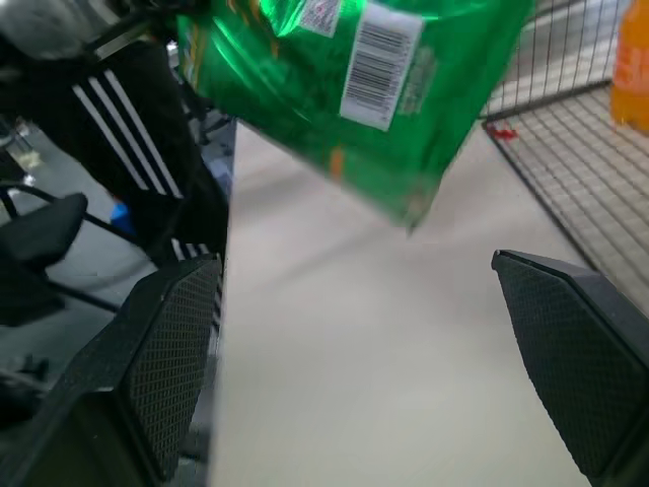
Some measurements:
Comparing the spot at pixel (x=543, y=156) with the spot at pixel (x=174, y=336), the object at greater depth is the spot at pixel (x=543, y=156).
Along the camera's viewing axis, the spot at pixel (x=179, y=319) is 3 in out.
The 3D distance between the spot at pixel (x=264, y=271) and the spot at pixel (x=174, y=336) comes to 10 in.
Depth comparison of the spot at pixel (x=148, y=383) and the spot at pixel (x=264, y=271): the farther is the spot at pixel (x=264, y=271).
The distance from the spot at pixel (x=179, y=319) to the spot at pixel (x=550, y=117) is 15 in.
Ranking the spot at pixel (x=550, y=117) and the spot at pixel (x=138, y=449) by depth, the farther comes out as the spot at pixel (x=550, y=117).
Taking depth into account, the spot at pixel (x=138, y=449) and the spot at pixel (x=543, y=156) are 13 in apart.
